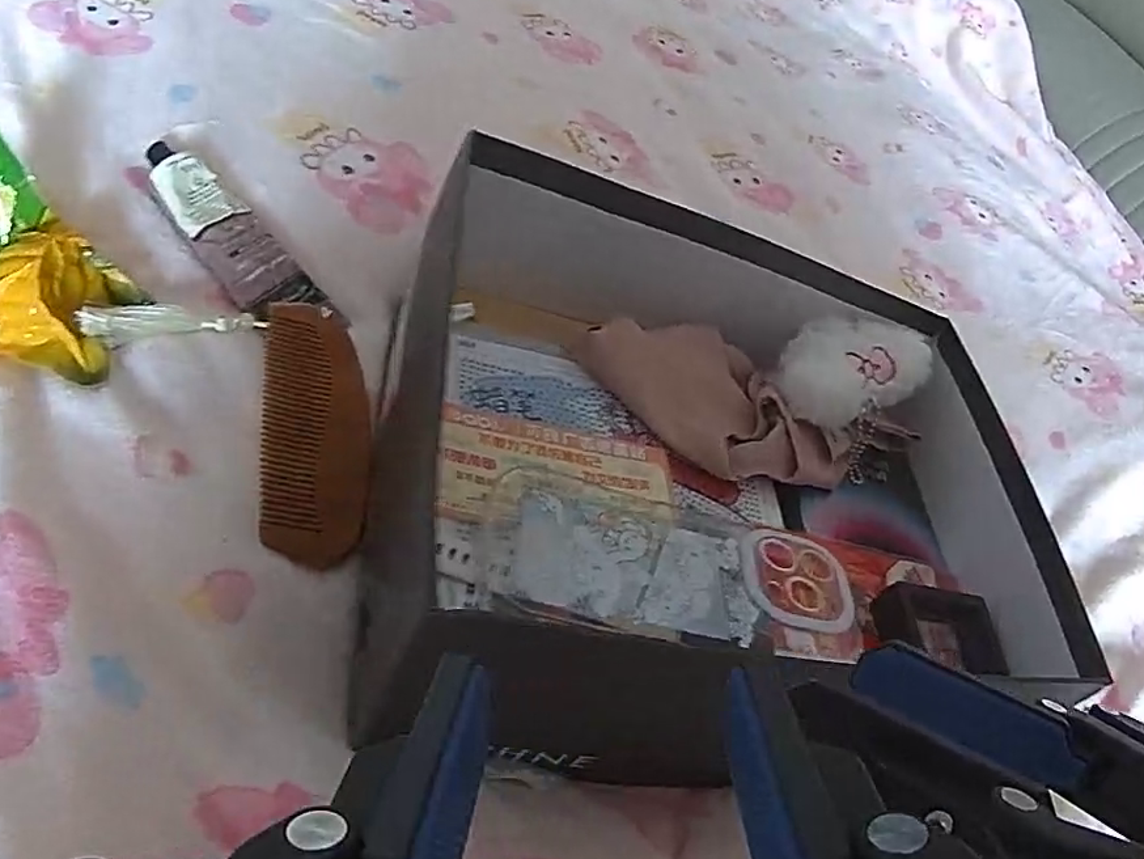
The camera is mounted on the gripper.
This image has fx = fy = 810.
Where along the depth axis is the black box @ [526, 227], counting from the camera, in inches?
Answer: I'd say 14.4 in.
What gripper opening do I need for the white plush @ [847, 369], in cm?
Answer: Best guess: 5.4 cm.
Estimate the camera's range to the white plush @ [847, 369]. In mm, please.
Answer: Somewhere near 385 mm.
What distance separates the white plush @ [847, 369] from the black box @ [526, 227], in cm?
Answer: Straight line: 17.1 cm.
